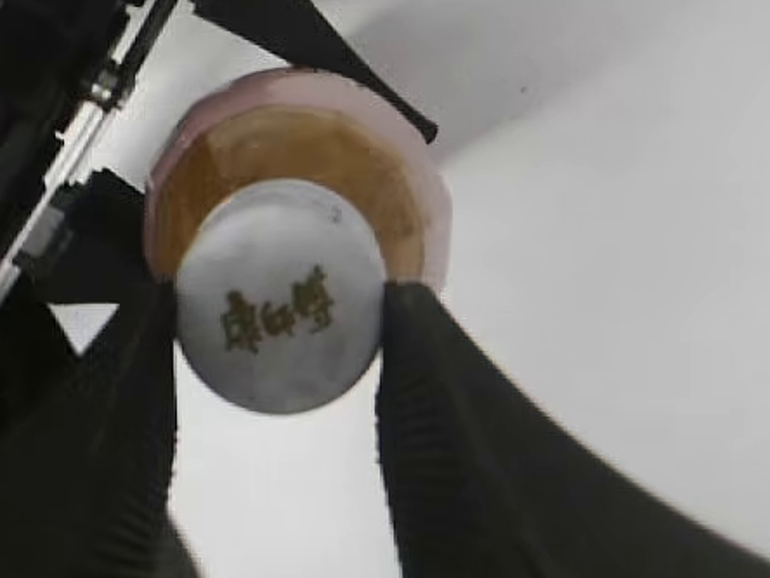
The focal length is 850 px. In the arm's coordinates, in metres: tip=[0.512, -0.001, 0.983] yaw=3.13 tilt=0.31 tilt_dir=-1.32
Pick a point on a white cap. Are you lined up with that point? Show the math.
White cap: at (280, 282)
Going straight down, the gripper lands at: (281, 350)
Gap right in the image ≈ 0.001 m
Gap up in the image ≈ 0.012 m
Image right, in the arm's axes = (cos(yaw), sin(yaw)) = (cos(3.13), sin(3.13)) = (-1.000, 0.012)
Image up, in the arm's axes = (-sin(yaw), cos(yaw)) = (-0.012, -1.000)
Move = gap right · image right + gap up · image up = 0.001 · (-1.000, 0.012) + 0.012 · (-0.012, -1.000) = (-0.001, -0.012) m
Target = tip + move = (0.512, -0.001) + (-0.001, -0.012) = (0.511, -0.013) m
Length of the move = √((-0.001)² + (-0.012)²) = 0.012 m
Lined up (within 0.02 m)? 0.012 < 0.02, so yes
